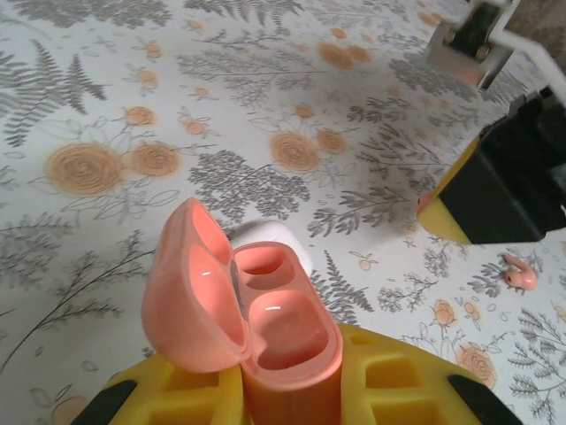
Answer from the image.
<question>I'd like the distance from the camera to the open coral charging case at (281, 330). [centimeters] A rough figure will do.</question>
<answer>8 centimeters.</answer>
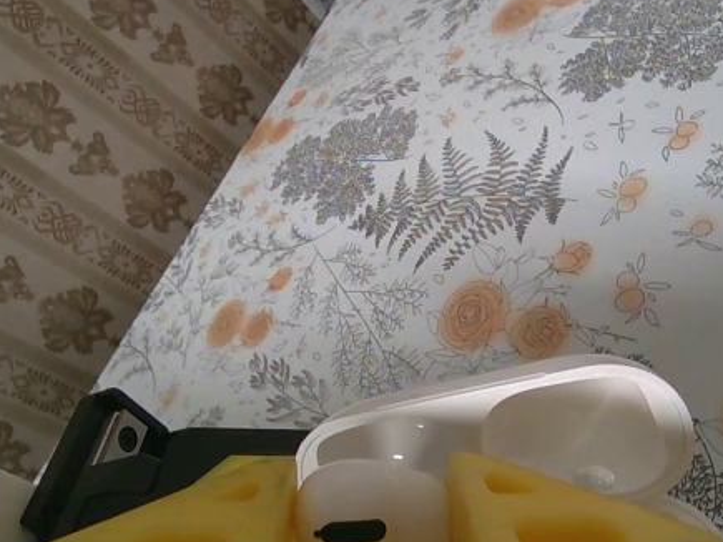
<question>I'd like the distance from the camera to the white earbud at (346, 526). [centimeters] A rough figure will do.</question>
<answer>8 centimeters.</answer>
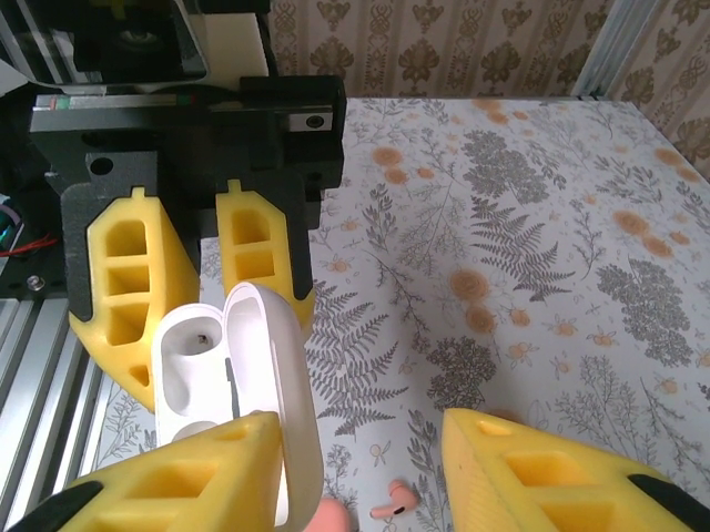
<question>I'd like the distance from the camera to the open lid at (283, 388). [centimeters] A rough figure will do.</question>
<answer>9 centimeters.</answer>
